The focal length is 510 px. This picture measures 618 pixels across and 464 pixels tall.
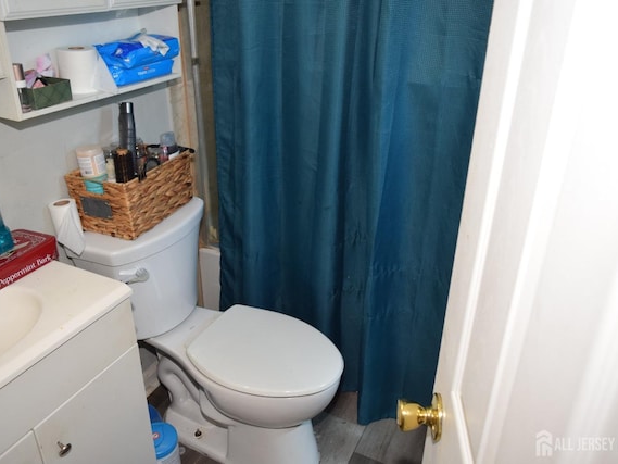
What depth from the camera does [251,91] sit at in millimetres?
1523

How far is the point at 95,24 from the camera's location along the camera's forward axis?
142cm

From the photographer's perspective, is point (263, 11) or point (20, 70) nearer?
point (20, 70)

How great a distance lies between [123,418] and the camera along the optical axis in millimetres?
1222

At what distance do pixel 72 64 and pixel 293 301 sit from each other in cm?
103

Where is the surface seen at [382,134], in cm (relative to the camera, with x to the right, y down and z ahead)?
(20, -27, 140)

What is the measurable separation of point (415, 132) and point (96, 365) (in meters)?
1.01

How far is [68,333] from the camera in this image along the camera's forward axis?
101 centimetres

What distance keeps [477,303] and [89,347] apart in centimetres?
82

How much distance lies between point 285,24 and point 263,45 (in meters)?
0.09

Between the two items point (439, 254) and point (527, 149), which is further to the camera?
point (439, 254)

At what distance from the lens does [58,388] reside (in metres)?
1.02

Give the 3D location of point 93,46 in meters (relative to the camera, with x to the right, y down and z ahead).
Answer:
(-0.57, -0.50, 1.36)

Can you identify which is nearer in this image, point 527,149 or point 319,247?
point 527,149

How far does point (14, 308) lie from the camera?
1136 millimetres

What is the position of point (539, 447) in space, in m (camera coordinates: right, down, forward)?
(0.20, 0.19, 0.45)

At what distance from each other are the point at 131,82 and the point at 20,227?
1.60 ft

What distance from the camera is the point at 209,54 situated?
1677mm

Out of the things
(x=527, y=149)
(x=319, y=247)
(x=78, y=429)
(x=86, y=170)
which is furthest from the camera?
(x=319, y=247)

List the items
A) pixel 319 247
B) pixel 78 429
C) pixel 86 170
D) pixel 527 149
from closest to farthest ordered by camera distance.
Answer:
pixel 527 149
pixel 78 429
pixel 86 170
pixel 319 247

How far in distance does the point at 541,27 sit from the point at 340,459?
155 cm

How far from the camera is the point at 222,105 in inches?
64.4

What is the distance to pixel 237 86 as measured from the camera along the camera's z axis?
1.56 meters
